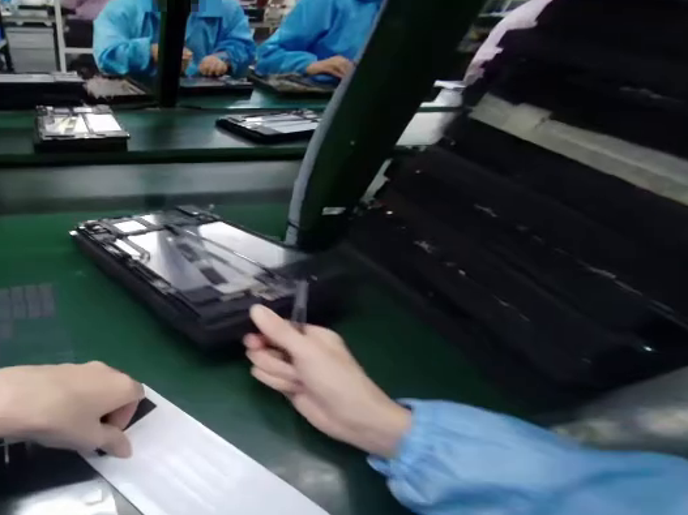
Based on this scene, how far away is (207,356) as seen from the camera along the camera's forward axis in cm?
29.9

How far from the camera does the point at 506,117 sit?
0.374m

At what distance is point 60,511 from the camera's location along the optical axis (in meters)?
0.163

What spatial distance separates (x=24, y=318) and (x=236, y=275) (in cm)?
18.5

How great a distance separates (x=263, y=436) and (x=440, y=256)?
238 millimetres

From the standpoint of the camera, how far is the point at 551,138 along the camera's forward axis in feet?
1.160

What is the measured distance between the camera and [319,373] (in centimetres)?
26.2

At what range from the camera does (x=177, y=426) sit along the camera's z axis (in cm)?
23.7

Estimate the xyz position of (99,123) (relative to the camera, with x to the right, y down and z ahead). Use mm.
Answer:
(-409, -336, 674)

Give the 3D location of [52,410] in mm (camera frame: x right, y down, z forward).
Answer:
(-116, 89, 139)

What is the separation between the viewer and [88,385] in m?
0.166

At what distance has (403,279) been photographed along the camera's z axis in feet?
1.444

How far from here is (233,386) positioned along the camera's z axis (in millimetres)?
298

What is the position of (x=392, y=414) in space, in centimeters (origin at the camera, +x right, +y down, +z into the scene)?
(2.7, 11.9, 26.0)
